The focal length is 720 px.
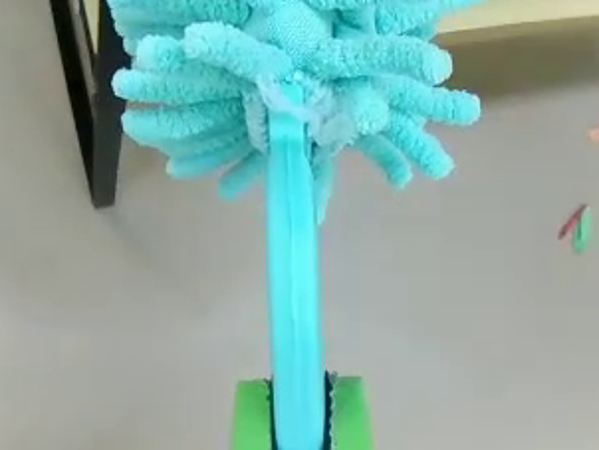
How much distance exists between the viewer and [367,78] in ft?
0.42

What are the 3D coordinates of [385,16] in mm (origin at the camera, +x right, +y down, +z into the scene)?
(16, -38, 126)

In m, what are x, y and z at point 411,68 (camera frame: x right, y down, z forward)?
(0.020, -0.028, 0.127)

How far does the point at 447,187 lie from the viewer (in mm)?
450

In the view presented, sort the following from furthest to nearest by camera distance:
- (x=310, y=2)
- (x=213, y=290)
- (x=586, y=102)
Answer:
(x=586, y=102) > (x=213, y=290) > (x=310, y=2)

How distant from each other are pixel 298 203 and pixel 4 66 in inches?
12.49

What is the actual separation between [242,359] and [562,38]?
335 mm

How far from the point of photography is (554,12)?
0.30m

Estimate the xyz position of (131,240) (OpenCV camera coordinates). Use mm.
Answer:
(-91, 9, 386)

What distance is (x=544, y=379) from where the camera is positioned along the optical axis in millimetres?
444

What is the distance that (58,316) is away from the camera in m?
0.36

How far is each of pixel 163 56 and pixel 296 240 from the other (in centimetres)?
4.0

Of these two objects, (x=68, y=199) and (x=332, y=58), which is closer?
(x=332, y=58)

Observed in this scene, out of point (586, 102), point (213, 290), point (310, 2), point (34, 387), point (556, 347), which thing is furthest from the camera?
point (586, 102)

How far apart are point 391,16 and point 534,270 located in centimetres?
36.5

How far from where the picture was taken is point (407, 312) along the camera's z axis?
16.73 inches

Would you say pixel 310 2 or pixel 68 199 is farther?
pixel 68 199

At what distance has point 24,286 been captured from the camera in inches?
14.29

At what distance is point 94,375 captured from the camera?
1.197ft

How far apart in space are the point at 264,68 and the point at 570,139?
42.3 cm

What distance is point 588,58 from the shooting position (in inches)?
20.12

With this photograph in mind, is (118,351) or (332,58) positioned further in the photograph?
(118,351)

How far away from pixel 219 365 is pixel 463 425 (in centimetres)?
15.5
